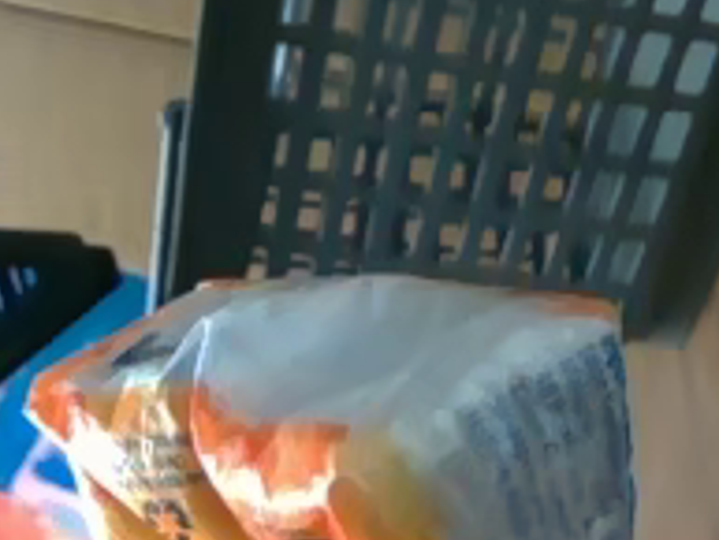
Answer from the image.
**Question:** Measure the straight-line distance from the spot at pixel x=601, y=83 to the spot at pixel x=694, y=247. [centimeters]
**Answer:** 11.2

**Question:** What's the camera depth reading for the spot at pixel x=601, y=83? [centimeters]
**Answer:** 53.5

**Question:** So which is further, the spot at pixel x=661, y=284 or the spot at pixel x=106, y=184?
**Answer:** spot at pixel x=106, y=184

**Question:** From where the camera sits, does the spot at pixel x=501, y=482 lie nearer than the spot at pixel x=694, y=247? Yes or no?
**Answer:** yes

